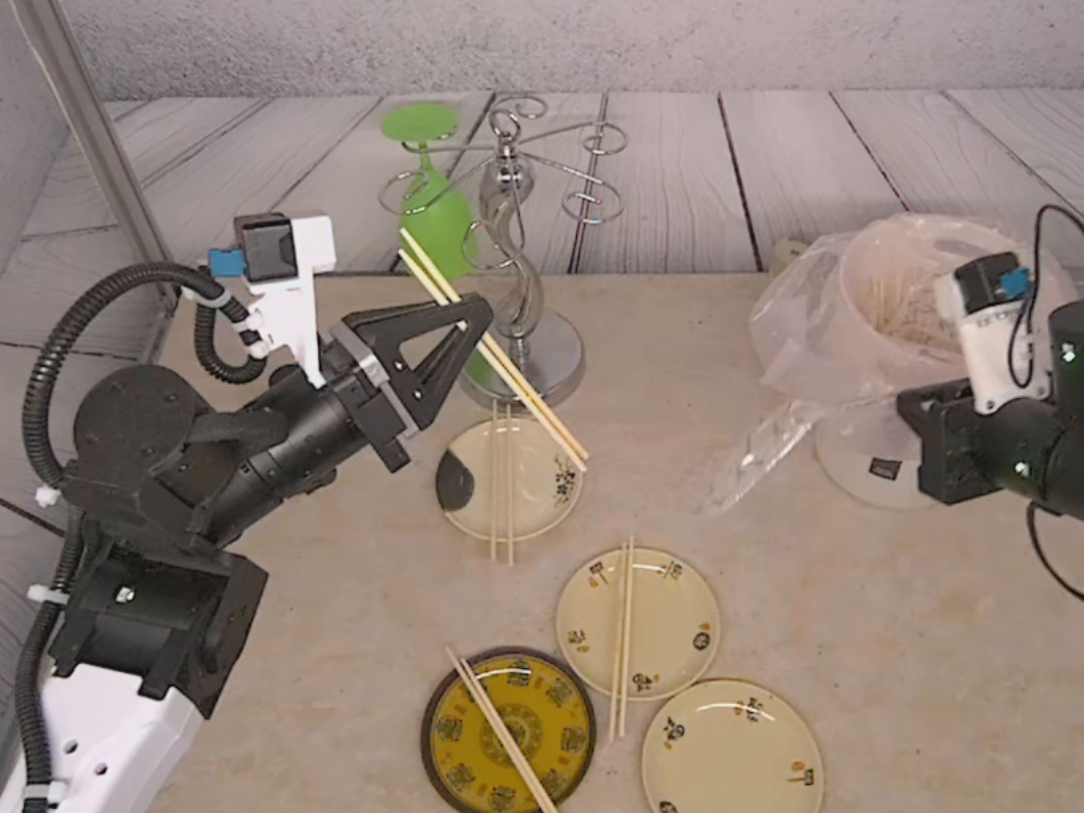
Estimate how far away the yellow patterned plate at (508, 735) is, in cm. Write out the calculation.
Physical span: about 14.4 cm
Edges: (447, 796), (570, 674)
Apparent span = sqrt((570 - 447)^2 + (796 - 674)^2) = 173 px
Focal length: about 1000 px
Distance = focal length * physical span / apparent span = 1000 * 14.4 / 173 = 83.2 cm
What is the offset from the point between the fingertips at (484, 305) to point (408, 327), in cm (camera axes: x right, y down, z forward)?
-3.9, 1.4, -3.2
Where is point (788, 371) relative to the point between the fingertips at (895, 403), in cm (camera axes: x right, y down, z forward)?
-3.8, -1.9, 19.1
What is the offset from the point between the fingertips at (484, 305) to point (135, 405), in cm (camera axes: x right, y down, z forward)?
-15.0, 5.2, -12.3
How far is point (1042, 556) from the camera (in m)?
0.598
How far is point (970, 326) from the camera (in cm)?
61.1
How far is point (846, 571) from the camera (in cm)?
99.0
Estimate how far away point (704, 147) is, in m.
1.134
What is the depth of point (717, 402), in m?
1.123
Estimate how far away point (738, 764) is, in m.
0.852
